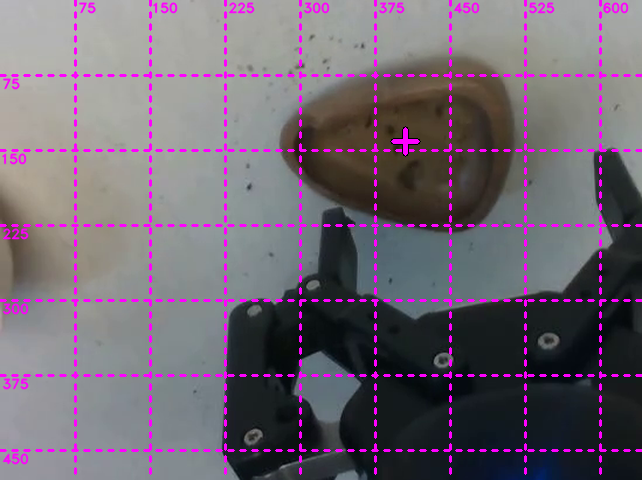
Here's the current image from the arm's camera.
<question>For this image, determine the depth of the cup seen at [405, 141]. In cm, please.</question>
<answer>about 30.1 cm</answer>
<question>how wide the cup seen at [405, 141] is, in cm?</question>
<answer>about 6.8 cm</answer>
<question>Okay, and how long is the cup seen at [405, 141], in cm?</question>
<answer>about 9.6 cm</answer>
